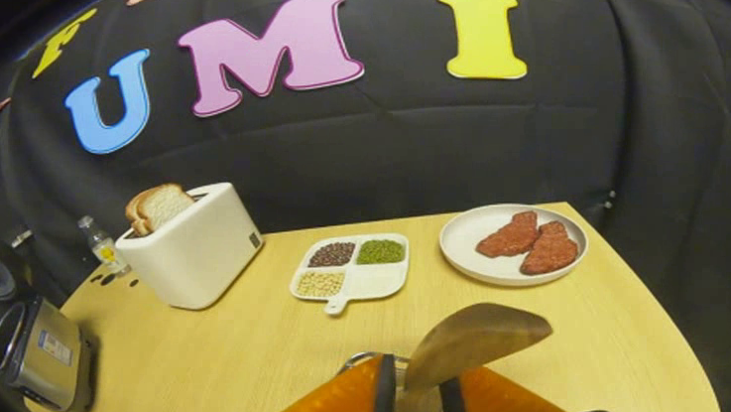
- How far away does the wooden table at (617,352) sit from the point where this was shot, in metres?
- The wooden table at (617,352) sits about 0.169 metres away.
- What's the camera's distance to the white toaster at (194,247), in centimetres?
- Close to 35.3 centimetres.
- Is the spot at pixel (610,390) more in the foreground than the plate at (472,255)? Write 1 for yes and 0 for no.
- 1
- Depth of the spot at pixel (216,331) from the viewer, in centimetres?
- 32.2 centimetres from the camera.
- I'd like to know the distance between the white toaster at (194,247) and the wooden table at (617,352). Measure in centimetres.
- 51.4 centimetres
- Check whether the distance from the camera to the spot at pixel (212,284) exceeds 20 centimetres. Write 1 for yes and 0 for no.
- 1
